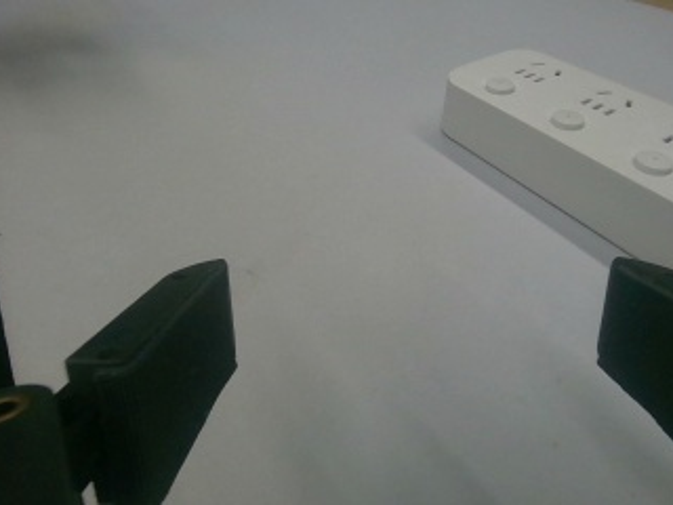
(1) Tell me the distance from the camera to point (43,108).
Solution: 301 millimeters
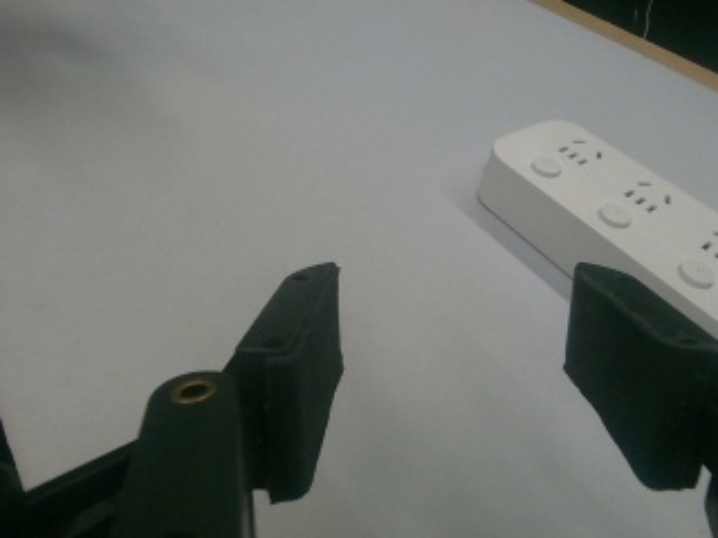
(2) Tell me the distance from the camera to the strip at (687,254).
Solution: 196 millimeters
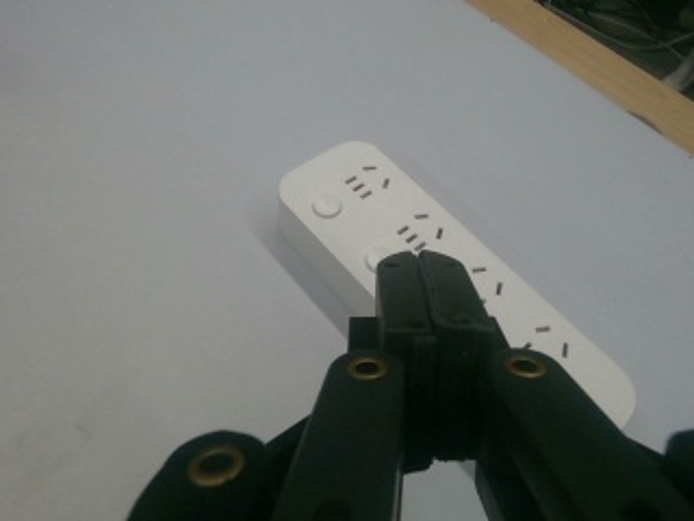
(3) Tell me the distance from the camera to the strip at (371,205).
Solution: 249 millimeters
